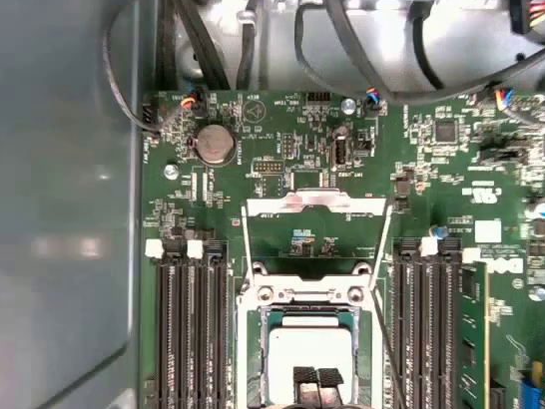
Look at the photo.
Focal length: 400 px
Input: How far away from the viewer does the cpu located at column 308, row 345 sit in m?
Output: 0.193 m
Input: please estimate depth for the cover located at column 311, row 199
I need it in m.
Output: 0.201 m
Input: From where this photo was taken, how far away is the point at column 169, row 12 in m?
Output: 0.233 m
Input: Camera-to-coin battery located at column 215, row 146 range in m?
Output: 0.207 m
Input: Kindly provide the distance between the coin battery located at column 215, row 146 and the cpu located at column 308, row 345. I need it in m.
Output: 0.112 m
